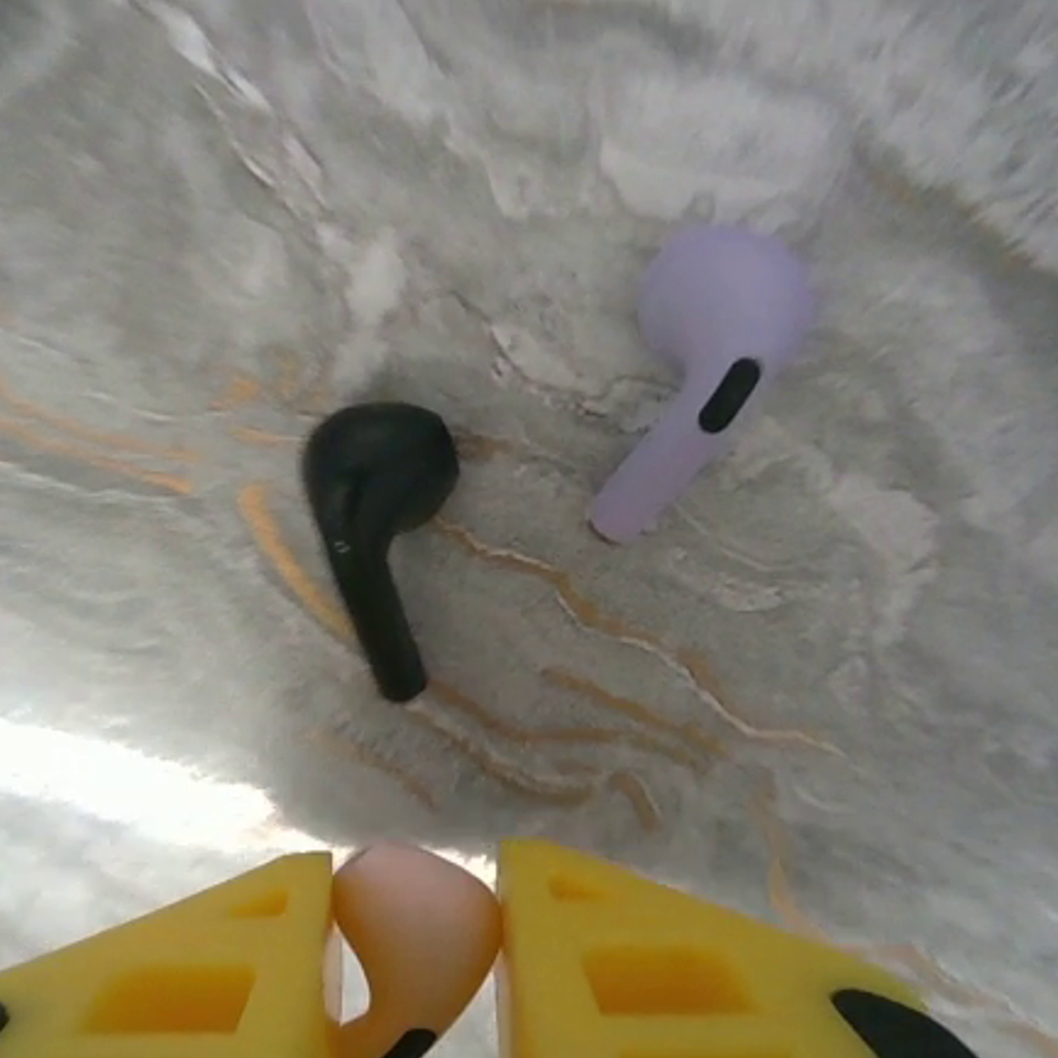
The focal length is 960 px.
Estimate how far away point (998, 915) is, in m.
0.108
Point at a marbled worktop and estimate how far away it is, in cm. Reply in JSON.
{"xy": [62, 240], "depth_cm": 10.5}
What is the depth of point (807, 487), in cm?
10.2
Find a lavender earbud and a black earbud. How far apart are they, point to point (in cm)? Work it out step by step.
Lavender earbud: pixel (714, 338), depth ≈ 8.9 cm
Black earbud: pixel (370, 521), depth ≈ 9.7 cm
Difference in the image plane ≈ 3.7 cm
Depth difference = 9.7 - 8.9 = 0.8 cm
Total distance = √(difference in the image plane² + depth difference²) = √(3.7² + 0.8²) = 3.8 cm
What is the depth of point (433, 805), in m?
0.112
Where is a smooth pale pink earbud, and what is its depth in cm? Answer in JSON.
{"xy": [411, 907], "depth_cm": 8.3}
